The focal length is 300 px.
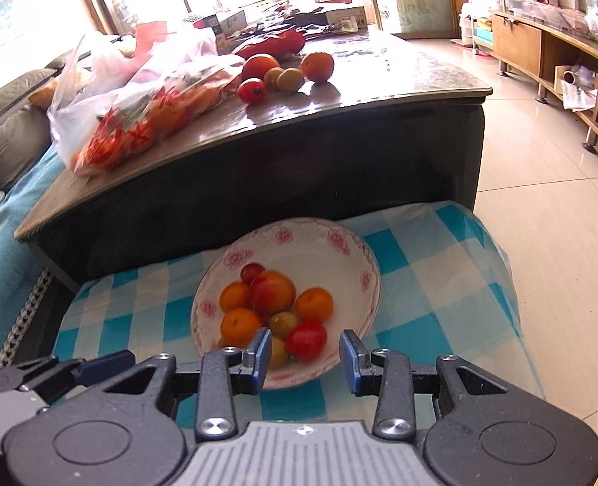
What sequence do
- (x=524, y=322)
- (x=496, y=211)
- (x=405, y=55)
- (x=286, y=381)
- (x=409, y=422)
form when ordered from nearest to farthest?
(x=409, y=422), (x=286, y=381), (x=405, y=55), (x=524, y=322), (x=496, y=211)

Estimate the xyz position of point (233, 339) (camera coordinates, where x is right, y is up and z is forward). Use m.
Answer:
(-0.051, -0.075, 0.226)

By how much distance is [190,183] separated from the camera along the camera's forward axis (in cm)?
30.3

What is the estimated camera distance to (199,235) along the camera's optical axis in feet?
1.19

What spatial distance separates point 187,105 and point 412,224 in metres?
0.28

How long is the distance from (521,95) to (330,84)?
139.5 centimetres

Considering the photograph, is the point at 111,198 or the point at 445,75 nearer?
the point at 445,75

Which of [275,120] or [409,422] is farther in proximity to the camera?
[275,120]

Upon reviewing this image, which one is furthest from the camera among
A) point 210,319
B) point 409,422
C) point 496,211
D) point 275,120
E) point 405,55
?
point 496,211

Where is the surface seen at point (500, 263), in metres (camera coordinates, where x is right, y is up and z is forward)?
(0.207, -0.017, 0.264)

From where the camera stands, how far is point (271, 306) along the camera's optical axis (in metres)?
0.26

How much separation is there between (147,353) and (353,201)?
29.1 centimetres

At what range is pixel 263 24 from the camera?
506mm

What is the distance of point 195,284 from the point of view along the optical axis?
1.161 feet

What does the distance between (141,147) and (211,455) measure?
0.32 m

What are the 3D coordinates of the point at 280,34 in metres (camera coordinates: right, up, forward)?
(-0.030, 0.339, 0.410)

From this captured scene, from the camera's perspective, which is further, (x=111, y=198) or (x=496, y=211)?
(x=496, y=211)

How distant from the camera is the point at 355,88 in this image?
0.854ft

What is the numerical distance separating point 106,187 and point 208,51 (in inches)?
9.49

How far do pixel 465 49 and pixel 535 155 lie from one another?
1.50 meters

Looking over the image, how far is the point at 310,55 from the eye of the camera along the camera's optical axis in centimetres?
27.2

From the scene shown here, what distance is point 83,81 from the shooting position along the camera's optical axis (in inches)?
39.52

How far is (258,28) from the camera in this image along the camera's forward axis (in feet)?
1.63
